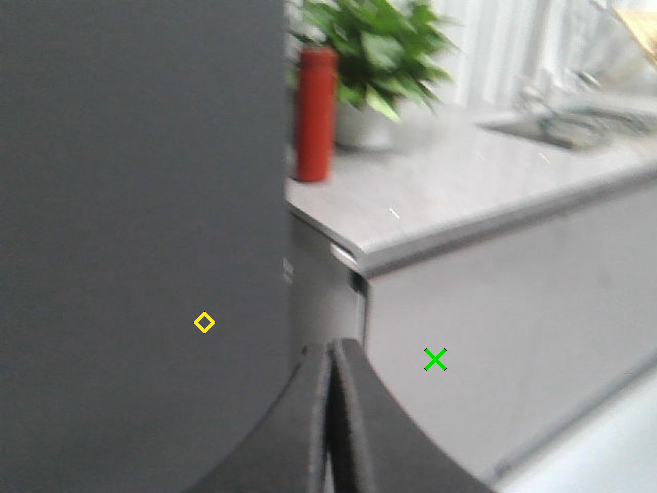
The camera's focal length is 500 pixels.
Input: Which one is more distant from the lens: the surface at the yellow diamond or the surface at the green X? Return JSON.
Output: {"answer": "surface at the green X"}
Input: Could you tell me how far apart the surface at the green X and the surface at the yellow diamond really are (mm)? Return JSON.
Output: {"answer_mm": 573}
